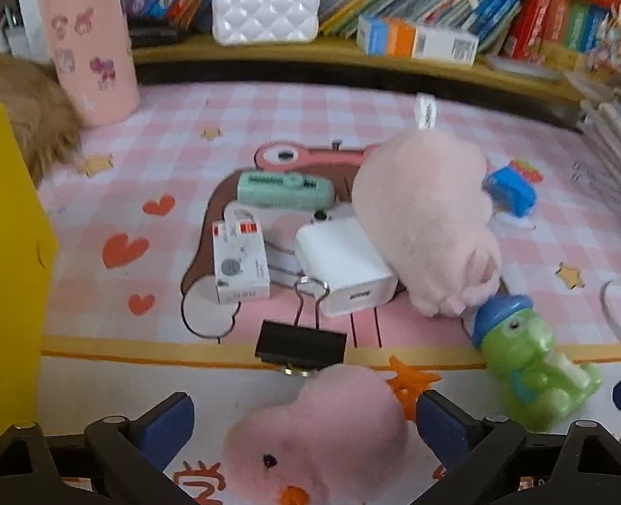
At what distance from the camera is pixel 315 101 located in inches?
16.89

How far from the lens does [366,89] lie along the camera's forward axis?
465 mm

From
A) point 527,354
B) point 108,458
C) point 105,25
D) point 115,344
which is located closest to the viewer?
point 108,458

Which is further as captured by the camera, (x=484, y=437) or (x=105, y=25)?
(x=105, y=25)

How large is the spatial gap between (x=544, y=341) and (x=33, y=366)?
10.67 inches

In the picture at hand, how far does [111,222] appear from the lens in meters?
0.277

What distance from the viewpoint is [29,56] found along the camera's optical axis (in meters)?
0.407

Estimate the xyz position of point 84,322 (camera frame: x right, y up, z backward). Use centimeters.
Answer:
(-13.4, -3.8, -21.5)

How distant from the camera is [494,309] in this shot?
0.196 meters

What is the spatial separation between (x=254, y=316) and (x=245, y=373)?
37mm

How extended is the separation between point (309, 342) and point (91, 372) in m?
0.121

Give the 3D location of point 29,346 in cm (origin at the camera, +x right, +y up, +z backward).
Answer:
(-15.6, -4.7, -18.4)

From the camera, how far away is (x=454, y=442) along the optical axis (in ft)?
0.328

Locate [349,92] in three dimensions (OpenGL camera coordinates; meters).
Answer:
(0.046, 0.189, -0.454)

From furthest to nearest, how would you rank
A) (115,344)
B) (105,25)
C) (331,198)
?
(105,25) > (331,198) > (115,344)

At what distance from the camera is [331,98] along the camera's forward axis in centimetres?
43.7

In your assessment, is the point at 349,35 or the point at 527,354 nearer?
the point at 527,354

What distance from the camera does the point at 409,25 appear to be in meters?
0.435

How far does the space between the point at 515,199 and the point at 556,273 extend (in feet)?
0.232

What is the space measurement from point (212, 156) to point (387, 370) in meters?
0.233

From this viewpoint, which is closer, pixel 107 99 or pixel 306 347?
pixel 306 347

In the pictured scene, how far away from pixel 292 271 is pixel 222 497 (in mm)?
138

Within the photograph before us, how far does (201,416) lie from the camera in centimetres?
18.2
